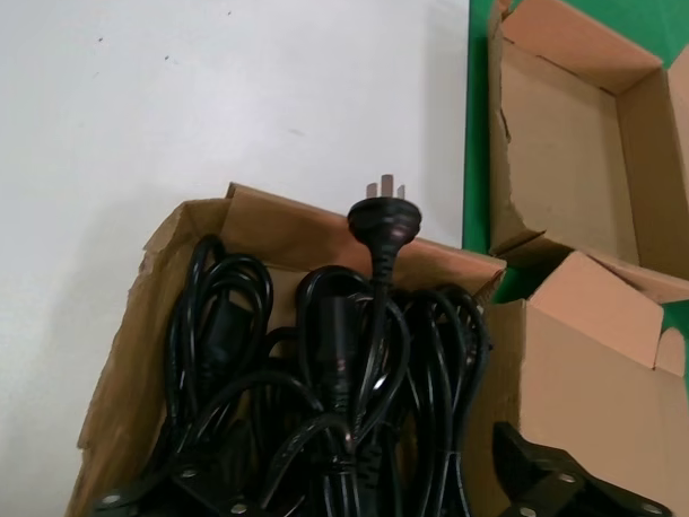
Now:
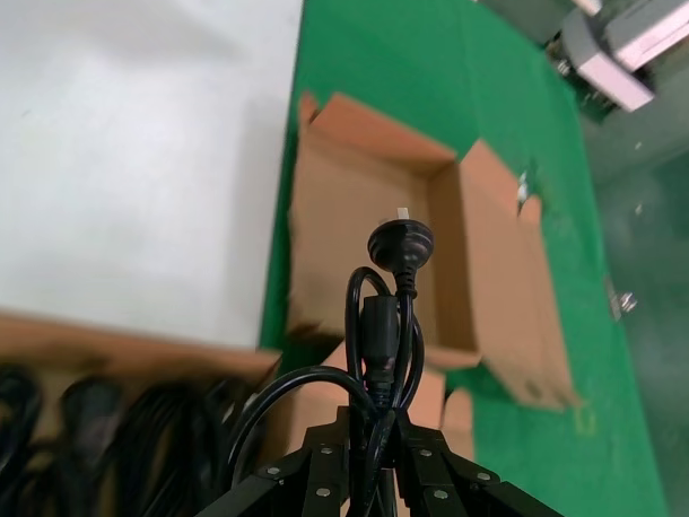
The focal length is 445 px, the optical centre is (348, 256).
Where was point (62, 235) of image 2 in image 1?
[271, 133]
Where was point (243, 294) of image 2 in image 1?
[442, 206]
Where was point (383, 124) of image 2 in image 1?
[583, 23]
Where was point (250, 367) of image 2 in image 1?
[474, 276]
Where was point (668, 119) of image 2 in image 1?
out of view
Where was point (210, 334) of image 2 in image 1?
hidden
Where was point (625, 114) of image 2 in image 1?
out of view
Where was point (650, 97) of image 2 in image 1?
out of view
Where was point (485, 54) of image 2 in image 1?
out of view
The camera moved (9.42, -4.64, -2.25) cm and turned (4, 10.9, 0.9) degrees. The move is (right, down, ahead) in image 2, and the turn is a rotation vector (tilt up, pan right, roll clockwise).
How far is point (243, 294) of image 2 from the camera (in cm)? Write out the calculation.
In image 1: (442, 206)
Lens distortion: small
Without the rotation = (442, 206) rotated by (-4, -10.9, -0.9) degrees = (355, 237)
Disparity in x = 355 − 243 = 112 px
Pixels from centre = 355 − 348 = 7 px
Depth = (focal length × move right − pixels from centre × move ahead) / disparity = (445 × 9.42 − 7 × (-2.25)) / 112 = (4191.9 − (-15.75)) / 112 = 4207.65 / 112 = 37.6 cm
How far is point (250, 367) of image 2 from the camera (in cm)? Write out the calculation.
In image 1: (474, 276)
Lens distortion: small
Without the rotation = (474, 276) rotated by (-4, -10.9, -0.9) degrees = (387, 305)
Disparity in x = 387 − 250 = 137 px
Pixels from centre = 387 − 348 = 39 px
Depth = (focal length × move right − pixels from centre × move ahead) / disparity = (445 × 9.42 − 39 × (-2.25)) / 137 = (4191.9 − (-87.75)) / 137 = 4279.65 / 137 = 31.2 cm
